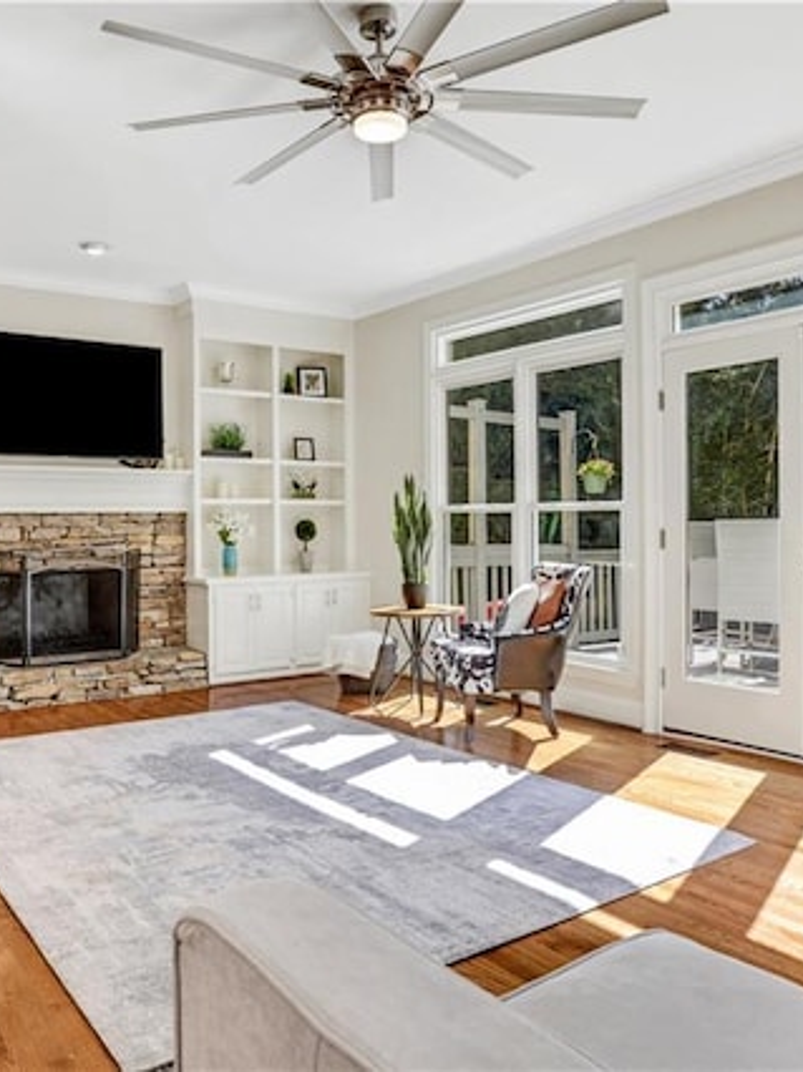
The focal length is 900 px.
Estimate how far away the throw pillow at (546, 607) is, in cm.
472.3
